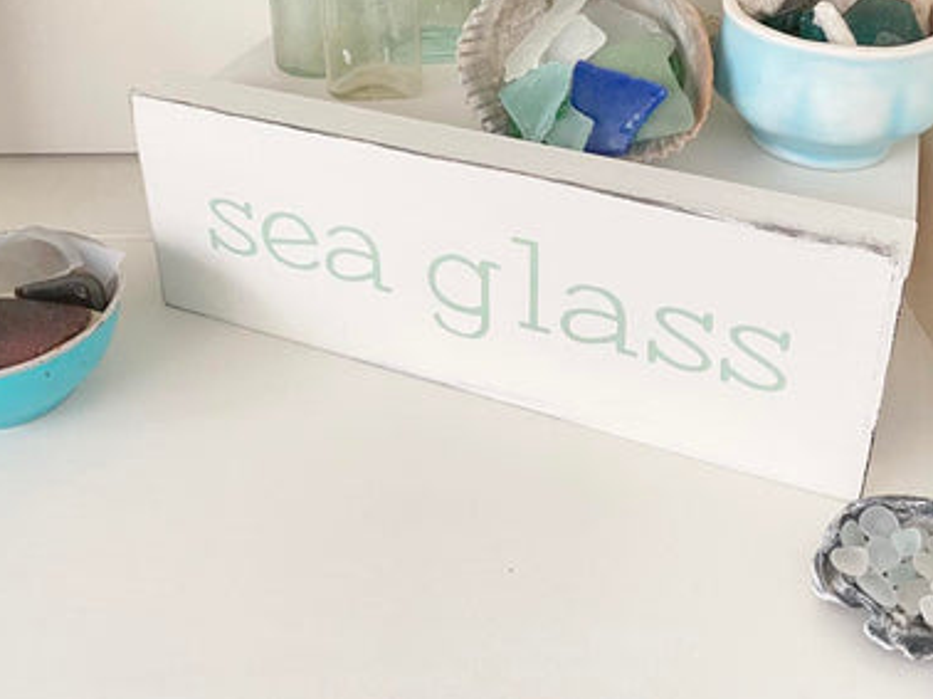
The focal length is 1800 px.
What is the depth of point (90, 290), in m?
0.70
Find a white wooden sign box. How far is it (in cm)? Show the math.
Pixel: (541, 260)
Opposite edges: (141, 164), (889, 349)
Size in the image = sqrt((889 - 141)^2 + (349 - 164)^2) = 771 px
Physical size ≈ 28.4 cm
Depth = focal length * physical size / size in the image = 1800 * 28.4 / 771 = 66.3 cm
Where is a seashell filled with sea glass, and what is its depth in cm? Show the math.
Pixel: (588, 55)
Opposite edges: (462, 35), (712, 75)
Size in the image = sqrt((712 - 462)^2 + (75 - 35)^2) = 253 px
Physical size ≈ 9.7 cm
Depth = focal length * physical size / size in the image = 1800 * 9.7 / 253 = 69.0 cm
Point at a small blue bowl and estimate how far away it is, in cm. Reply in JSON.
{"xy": [833, 90], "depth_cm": 65.5}
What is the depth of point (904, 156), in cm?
69.1
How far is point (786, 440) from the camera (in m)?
0.65
